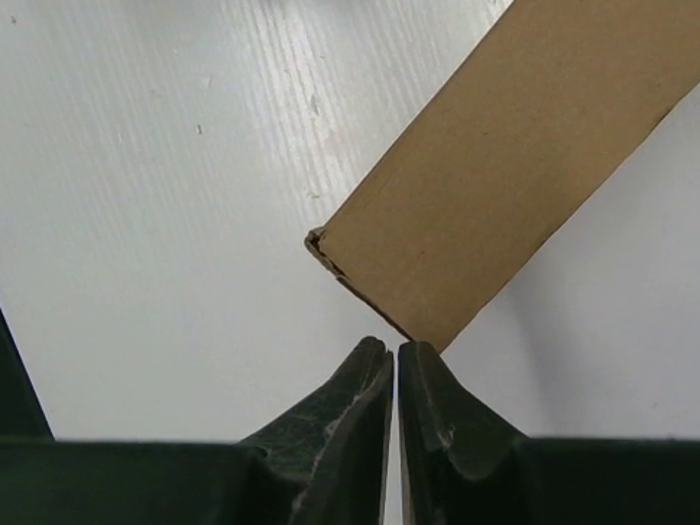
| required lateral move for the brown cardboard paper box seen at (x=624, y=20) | right |
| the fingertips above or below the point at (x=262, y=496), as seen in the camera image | above |
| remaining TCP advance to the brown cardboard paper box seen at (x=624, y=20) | 5.8 centimeters |
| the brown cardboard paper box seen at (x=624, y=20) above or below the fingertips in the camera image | above |
